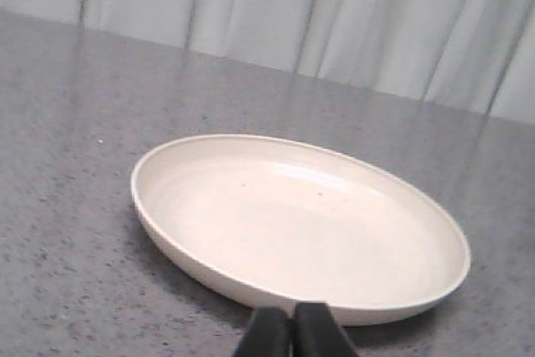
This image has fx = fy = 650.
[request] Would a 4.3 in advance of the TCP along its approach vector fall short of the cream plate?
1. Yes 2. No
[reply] 1. Yes
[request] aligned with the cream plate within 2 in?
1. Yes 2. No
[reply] 2. No
